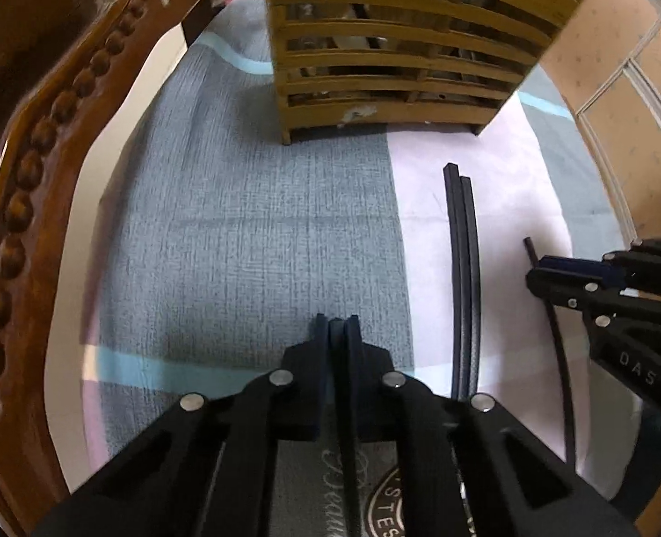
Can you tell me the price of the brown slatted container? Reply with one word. Unknown
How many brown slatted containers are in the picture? There is one brown slatted container.
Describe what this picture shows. Two black grippers reach over a grey, pink and blue cloth with thin black sticks and a brown slatted container on it, beside a carved wooden edge.
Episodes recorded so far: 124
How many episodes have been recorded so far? So far, 124 episodes have been recorded.
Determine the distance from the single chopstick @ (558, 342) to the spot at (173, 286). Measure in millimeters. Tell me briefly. 224 millimetres
